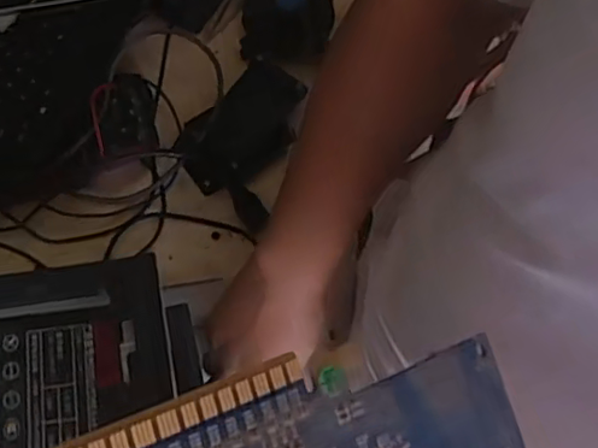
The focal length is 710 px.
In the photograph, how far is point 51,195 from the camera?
2.029ft

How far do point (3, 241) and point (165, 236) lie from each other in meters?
0.145

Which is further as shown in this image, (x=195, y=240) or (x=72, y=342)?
(x=195, y=240)

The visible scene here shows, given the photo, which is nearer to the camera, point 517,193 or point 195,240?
point 517,193

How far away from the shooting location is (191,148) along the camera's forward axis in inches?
24.78

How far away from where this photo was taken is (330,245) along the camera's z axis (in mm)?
491

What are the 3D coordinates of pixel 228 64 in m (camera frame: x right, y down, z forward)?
(-0.072, -0.160, 0.698)

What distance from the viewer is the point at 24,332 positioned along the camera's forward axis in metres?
0.262

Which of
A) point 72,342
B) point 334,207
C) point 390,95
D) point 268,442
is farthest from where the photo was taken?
point 334,207

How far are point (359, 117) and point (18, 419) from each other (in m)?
0.264

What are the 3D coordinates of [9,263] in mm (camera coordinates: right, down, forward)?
(-256, 35, 601)

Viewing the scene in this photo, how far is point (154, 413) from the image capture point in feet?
0.416

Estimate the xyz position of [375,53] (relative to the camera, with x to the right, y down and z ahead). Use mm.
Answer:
(42, -98, 411)

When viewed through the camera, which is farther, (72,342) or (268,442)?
(72,342)

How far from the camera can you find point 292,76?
0.663m

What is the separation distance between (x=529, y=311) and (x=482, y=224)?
4.5 centimetres

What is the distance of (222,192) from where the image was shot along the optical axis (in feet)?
2.138

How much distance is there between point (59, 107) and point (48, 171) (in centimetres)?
5.7

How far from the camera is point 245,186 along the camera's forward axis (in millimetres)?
658

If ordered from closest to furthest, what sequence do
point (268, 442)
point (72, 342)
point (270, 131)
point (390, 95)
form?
point (268, 442) → point (72, 342) → point (390, 95) → point (270, 131)

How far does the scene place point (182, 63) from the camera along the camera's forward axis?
26.12 inches

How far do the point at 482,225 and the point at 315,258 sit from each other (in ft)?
0.614

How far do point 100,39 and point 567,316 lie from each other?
0.516 metres
